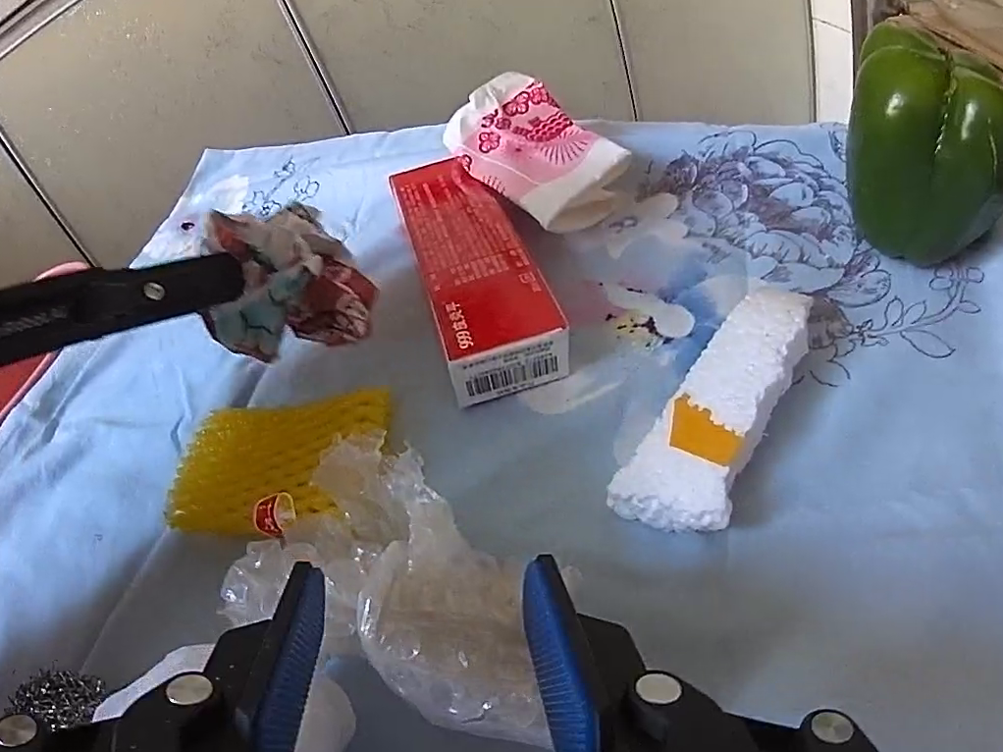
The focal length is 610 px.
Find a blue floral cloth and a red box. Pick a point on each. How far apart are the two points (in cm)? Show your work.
Blue floral cloth: pixel (908, 567), depth: about 12.0 cm
Red box: pixel (494, 305), depth: about 20.1 cm
Gap across the image: about 13.2 cm
Depth gap = 20.1 - 12.0 = 8.1 cm
Total distance = sqrt(gap across the image^2 + depth gap^2) = sqrt(13.2^2 + 8.1^2) = 15.5 cm
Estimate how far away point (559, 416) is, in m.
0.193
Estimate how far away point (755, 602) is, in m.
0.135
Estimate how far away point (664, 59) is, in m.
0.707
